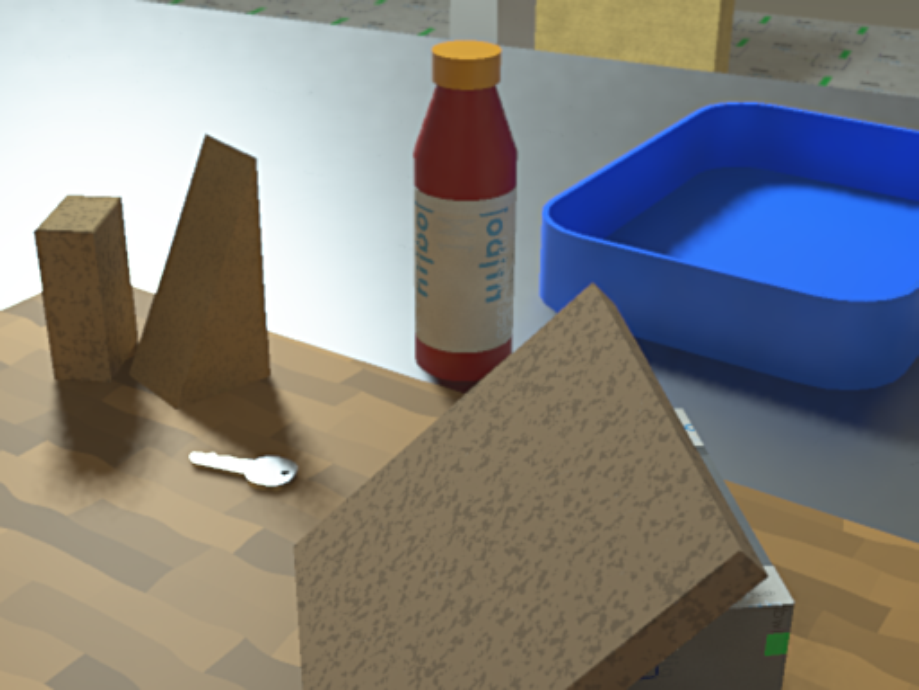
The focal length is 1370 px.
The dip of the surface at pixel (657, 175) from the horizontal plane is 90 deg.
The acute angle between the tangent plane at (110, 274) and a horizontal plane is 90 deg.
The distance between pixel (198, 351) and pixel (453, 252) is 12 centimetres.
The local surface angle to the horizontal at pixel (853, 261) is 0 deg.
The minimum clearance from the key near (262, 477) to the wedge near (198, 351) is 4 centimetres.
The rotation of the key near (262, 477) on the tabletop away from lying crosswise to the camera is 20 deg.
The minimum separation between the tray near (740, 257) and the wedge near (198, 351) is 15 centimetres.
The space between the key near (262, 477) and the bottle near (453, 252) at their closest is 10 centimetres.
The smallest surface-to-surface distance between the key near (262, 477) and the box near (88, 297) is 8 centimetres.
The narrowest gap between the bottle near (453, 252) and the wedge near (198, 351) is 7 centimetres.
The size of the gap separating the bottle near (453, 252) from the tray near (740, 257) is 5 centimetres.
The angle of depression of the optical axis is 27 deg.
